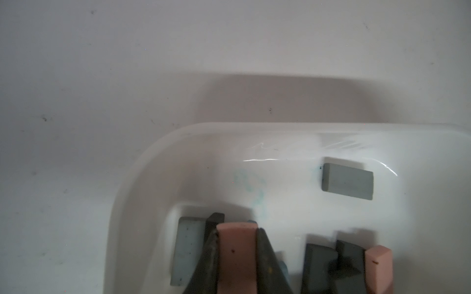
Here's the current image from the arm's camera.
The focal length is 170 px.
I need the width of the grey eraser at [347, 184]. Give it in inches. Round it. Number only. 1
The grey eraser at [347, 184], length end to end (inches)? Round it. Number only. 2
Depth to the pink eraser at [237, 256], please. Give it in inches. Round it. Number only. 3
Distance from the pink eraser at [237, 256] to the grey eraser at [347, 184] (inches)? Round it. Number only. 5
